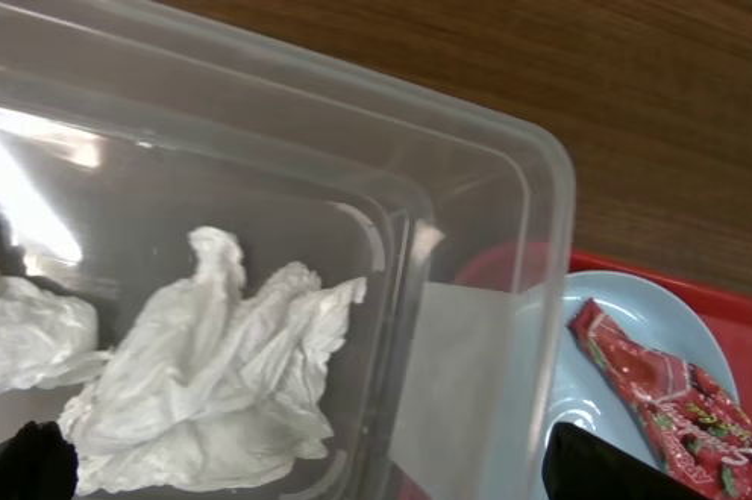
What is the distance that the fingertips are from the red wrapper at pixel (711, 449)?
285 mm
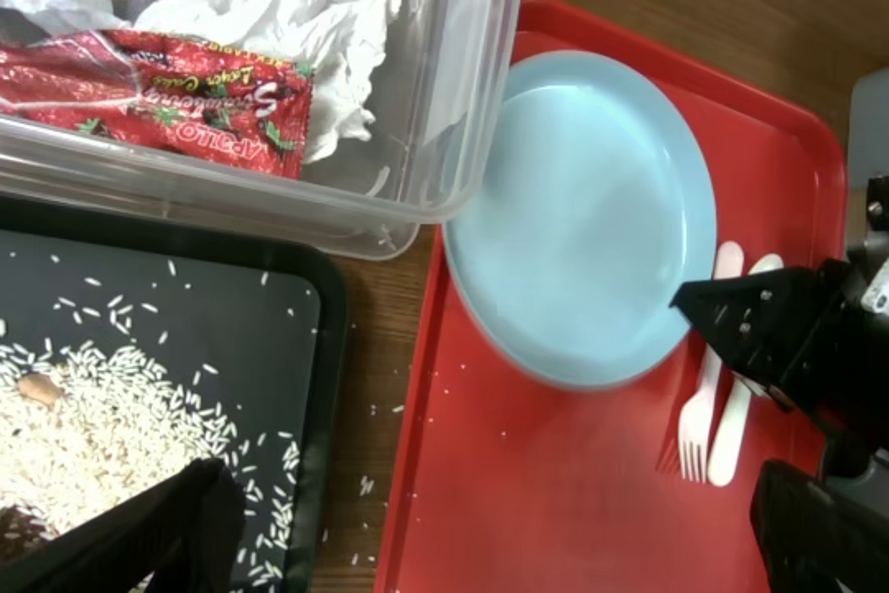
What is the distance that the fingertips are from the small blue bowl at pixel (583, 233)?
244 mm
